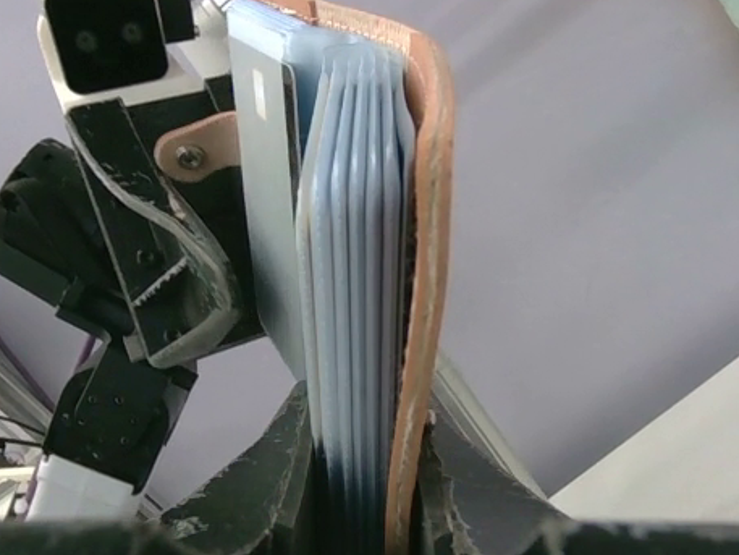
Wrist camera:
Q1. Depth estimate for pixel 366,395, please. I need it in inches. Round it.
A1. approx. 4 in

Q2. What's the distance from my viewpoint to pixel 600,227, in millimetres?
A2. approx. 698 mm

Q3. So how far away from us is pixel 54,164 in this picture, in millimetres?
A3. approx. 333 mm

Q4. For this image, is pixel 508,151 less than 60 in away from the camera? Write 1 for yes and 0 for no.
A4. 1

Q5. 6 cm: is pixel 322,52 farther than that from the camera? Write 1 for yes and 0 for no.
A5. 1

